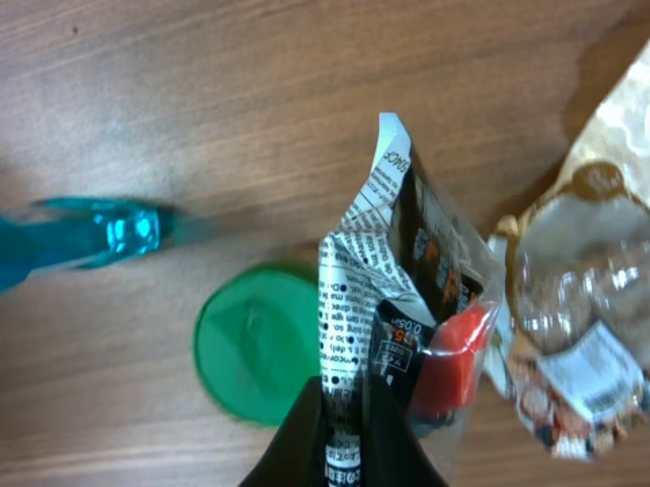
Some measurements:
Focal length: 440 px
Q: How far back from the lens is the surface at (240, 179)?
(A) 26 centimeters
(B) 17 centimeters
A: A
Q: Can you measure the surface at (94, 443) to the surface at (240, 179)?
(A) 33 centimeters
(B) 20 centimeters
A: B
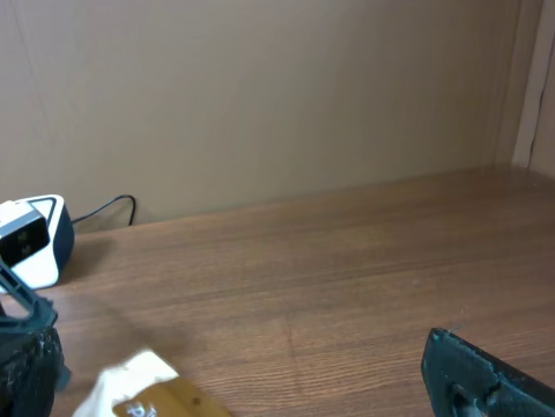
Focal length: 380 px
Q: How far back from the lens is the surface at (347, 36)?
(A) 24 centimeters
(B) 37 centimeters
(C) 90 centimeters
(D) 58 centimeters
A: D
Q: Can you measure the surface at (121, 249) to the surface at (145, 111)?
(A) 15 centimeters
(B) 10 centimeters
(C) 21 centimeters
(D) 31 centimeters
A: C
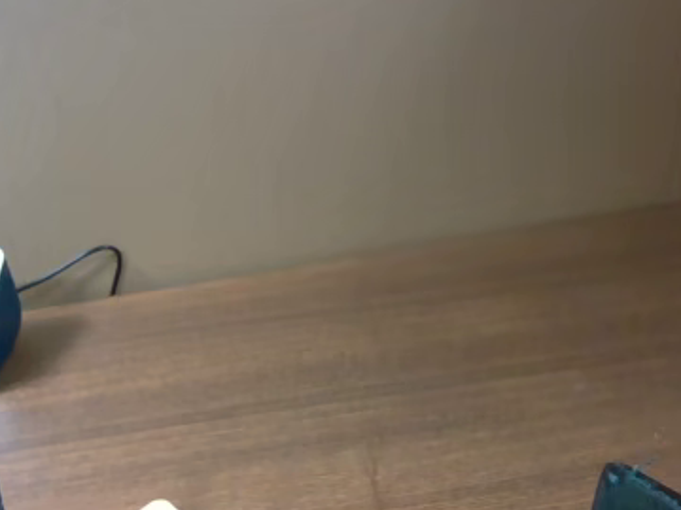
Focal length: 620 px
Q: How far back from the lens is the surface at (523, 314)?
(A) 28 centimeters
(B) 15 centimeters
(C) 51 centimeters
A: C
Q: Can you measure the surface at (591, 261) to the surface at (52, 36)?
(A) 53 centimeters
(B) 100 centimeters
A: A
